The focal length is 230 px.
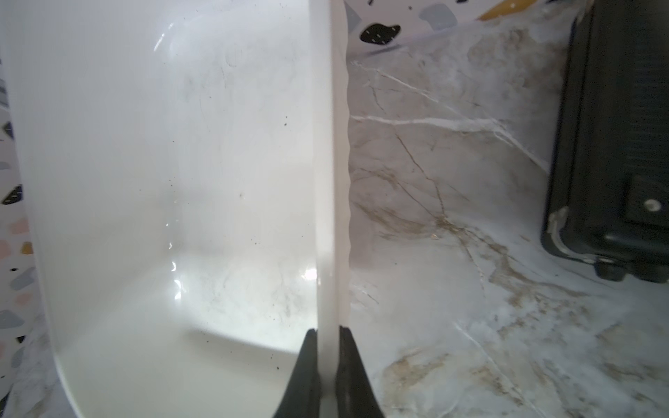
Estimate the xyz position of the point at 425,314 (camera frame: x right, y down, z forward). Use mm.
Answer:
(83, 86, 203)

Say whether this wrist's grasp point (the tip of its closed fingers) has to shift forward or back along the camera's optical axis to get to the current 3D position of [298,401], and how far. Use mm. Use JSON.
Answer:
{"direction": "back", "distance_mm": 35}

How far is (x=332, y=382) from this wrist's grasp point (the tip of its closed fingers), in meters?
0.02

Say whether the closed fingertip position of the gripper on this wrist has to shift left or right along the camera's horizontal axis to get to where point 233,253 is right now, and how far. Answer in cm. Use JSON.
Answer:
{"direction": "left", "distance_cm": 6.4}

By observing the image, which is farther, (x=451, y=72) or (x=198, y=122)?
(x=451, y=72)

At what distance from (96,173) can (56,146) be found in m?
0.02

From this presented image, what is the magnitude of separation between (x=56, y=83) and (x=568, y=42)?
0.38m

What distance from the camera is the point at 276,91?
0.13m

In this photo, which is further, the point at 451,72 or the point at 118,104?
the point at 451,72

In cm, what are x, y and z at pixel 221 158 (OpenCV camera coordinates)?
(-6.9, -2.9, 14.9)

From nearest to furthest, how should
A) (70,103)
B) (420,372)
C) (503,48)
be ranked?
(70,103), (420,372), (503,48)

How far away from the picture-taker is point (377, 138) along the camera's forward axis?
0.852ft

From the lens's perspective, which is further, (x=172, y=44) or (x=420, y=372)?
(x=420, y=372)

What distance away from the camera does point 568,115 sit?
0.589 feet

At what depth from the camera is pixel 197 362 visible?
0.14m

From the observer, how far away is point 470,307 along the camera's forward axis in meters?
0.19

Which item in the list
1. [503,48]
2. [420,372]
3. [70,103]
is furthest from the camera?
[503,48]

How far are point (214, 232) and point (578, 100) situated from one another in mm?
273

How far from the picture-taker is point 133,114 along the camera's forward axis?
143 mm

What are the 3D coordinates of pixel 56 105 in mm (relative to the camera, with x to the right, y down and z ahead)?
(-141, -50, 121)

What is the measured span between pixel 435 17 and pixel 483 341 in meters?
0.31

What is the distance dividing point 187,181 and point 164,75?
0.06m

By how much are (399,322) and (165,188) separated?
20.9cm

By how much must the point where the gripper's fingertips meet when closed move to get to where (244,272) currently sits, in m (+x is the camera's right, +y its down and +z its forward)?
(-0.056, -0.011, 0.058)

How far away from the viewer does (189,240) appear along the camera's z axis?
0.16 meters

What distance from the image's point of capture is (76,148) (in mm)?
127

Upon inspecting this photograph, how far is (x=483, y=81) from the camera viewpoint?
235 mm
